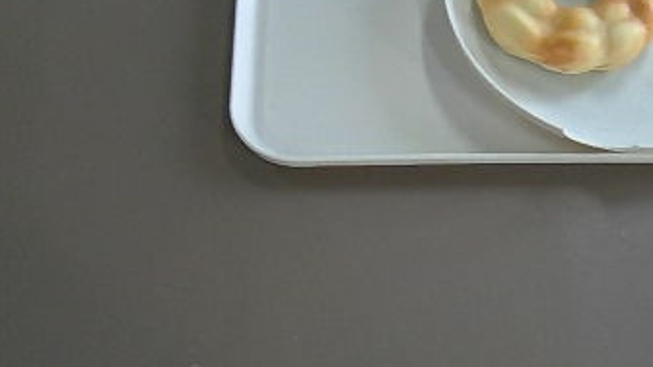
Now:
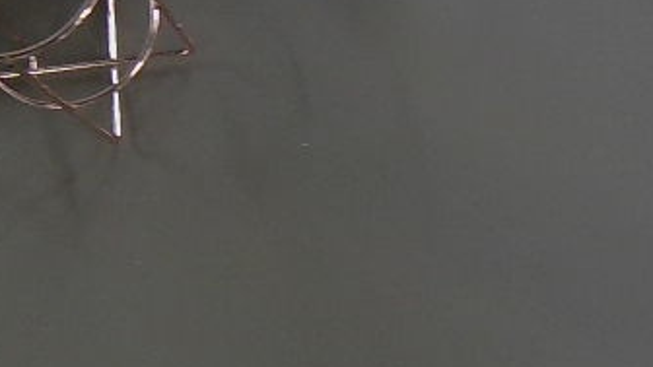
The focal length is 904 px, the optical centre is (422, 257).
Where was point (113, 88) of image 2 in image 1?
out of view
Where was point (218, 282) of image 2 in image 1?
out of view
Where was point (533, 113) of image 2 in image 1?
out of view
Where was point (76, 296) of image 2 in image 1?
out of view
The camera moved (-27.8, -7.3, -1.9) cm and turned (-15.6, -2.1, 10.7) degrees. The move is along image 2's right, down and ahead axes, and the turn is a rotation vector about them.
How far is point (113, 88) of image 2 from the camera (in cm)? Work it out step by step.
Match in image 1: out of view, so can't triangulate
Depth ≈ 47.3 cm
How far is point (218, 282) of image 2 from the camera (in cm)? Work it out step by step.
Match in image 1: out of view, so can't triangulate
Depth ≈ 45.6 cm
